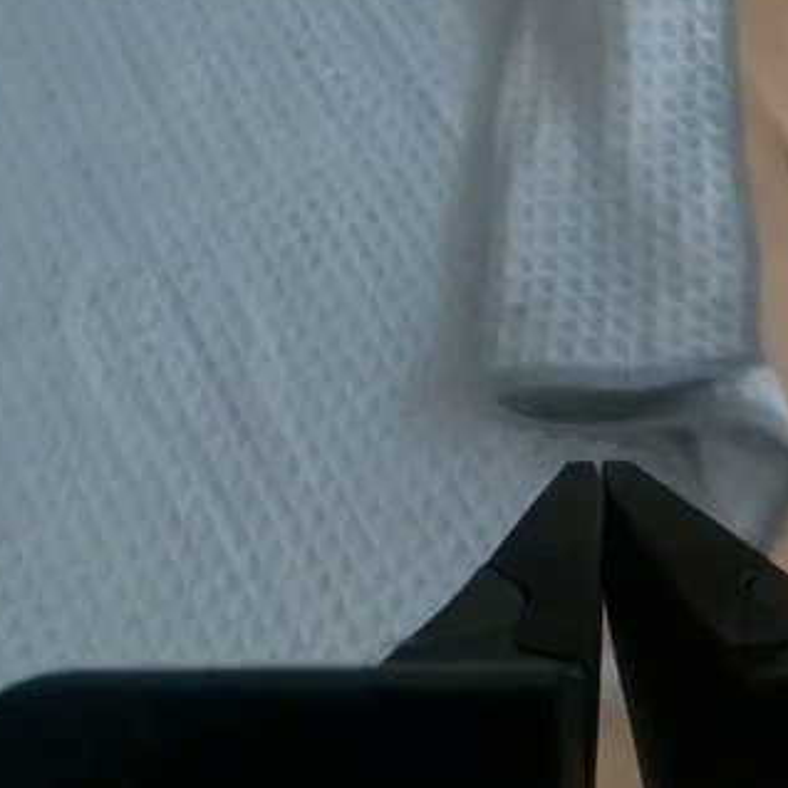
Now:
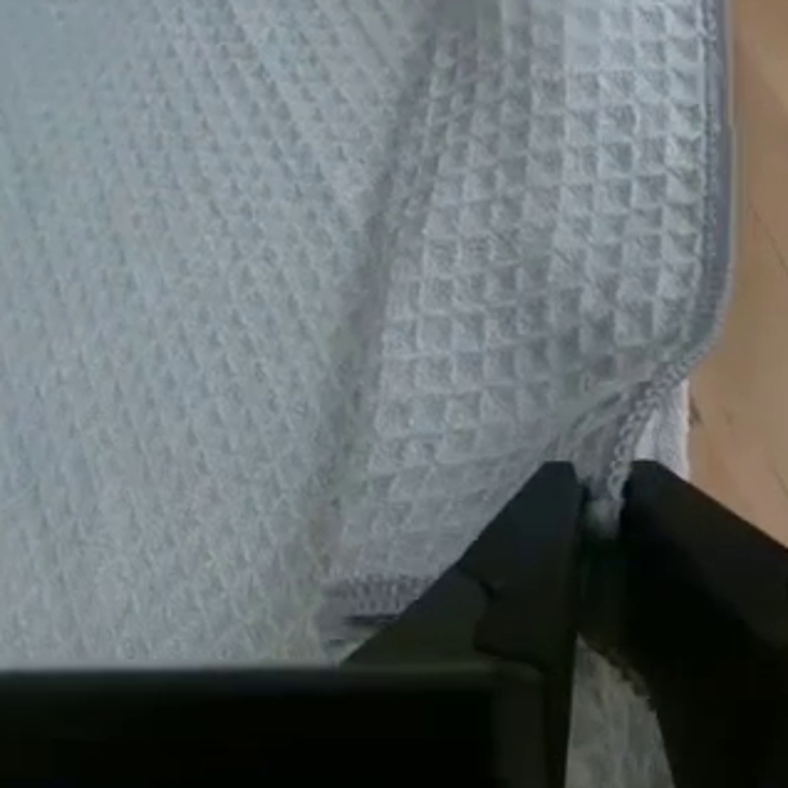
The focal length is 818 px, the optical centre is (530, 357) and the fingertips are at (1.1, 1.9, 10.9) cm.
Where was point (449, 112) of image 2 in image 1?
[542, 67]
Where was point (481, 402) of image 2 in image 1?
[583, 260]
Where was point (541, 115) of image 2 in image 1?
[613, 76]
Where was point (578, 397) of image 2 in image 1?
[654, 259]
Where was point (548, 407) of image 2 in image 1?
[633, 266]
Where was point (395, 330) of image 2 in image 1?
[516, 208]
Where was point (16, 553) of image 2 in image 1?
[176, 363]
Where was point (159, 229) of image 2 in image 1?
[280, 118]
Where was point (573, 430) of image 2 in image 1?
[652, 280]
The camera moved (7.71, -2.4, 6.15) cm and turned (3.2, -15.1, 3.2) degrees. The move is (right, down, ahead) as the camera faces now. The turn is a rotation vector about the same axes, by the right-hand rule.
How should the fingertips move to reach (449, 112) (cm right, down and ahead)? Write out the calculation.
Match in image 1: (542, 67)
Lens distortion: small
With the camera's turn undone = (542, 67) rotated by (-3.2, 15.1, -3.2) degrees = (746, 102)
Disparity in x = 746 - 449 = 297 px
Pixels from centre = 746 - 530 = 216 px
Depth = (focal length * move right - pixels from centre * move ahead) / disparity = (818 * 7.71 - 216 * 6.15) / 297 = (6306.78 - 1328.4) / 297 = 4978.38 / 297 = 16.8 cm
Right of the camera = (x - centre x) * depth / focal length = (449 - 530) * 16.8 / 818 = -1.7 cm
Down from the camera = (y - centre y) * depth / focal length = (112 - 357) * 16.8 / 818 = -5.0 cm
From the fingertips = (right, down, depth) - fingertips = (-1.7, -5.0, 16.8) - (1.1, 1.9, 10.9) = (-2.8, -6.9, 5.9) cm
Is that point where the fingertips would close? no
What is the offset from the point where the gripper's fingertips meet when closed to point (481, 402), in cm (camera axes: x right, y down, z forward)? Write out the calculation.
Match in image 1: (583, 260)
Lens distortion: small
With the camera's turn undone = (583, 260) rotated by (-3.2, 15.1, -3.2) degrees = (803, 293)
Disparity in x = 803 - 481 = 322 px
Pixels from centre = 803 - 530 = 273 px
Depth = (focal length * move right - pixels from centre * move ahead) / disparity = (818 * 7.71 - 273 * 6.15) / 322 = (6306.78 - 1678.95) / 322 = 4627.83 / 322 = 14.4 cm
Right of the camera = (x - centre x) * depth / focal length = (481 - 530) * 14.4 / 818 = -0.9 cm
Down from the camera = (y - centre y) * depth / focal length = (402 - 357) * 14.4 / 818 = 0.8 cm
From the fingertips = (right, down, depth) - fingertips = (-0.9, 0.8, 14.4) - (1.1, 1.9, 10.9) = (-2.0, -1.1, 3.5) cm
Is that point where the fingertips would close? no
